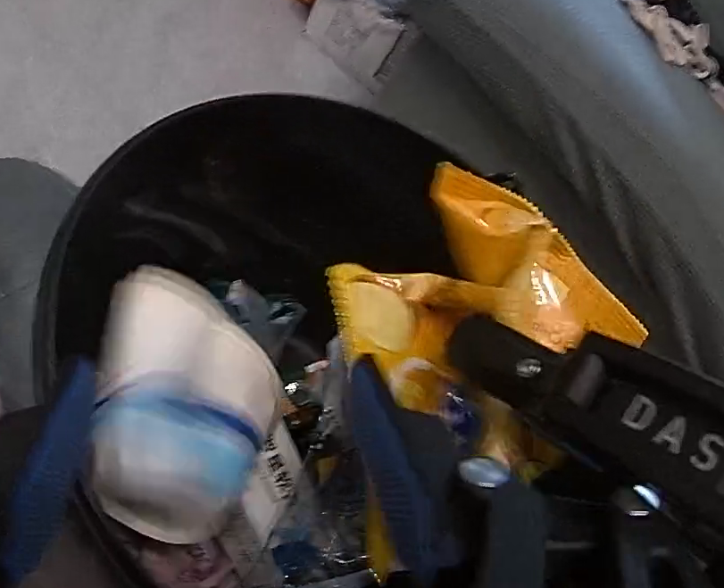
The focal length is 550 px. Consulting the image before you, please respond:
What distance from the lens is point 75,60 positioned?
0.666m

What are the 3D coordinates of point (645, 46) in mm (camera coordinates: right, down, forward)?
(441, -331, 670)

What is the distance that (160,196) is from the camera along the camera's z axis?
17.8cm

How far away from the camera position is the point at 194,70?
77.3cm

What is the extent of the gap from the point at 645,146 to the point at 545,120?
0.114 meters

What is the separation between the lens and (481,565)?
0.211 feet

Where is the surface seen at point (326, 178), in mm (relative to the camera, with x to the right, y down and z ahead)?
(-15, -51, 237)

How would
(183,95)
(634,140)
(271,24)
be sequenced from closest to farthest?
(634,140)
(183,95)
(271,24)

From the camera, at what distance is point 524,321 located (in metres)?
0.177

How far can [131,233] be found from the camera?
17.0cm

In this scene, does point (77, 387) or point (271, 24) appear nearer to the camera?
point (77, 387)

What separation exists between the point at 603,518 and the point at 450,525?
0.088 feet

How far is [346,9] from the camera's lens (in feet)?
2.841

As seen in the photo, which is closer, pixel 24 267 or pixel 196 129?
pixel 196 129

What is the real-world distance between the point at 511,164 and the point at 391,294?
0.521 metres

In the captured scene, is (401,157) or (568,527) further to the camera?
(401,157)

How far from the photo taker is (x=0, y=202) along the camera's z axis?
29.1 centimetres

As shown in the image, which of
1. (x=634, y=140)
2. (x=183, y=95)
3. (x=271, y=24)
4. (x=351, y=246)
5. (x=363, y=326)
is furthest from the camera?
(x=271, y=24)

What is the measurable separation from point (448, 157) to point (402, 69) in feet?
1.578

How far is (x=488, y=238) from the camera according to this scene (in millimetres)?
180

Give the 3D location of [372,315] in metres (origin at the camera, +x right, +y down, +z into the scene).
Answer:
(0.003, 0.006, 0.166)

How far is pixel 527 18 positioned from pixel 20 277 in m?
0.526

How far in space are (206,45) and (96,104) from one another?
250 millimetres
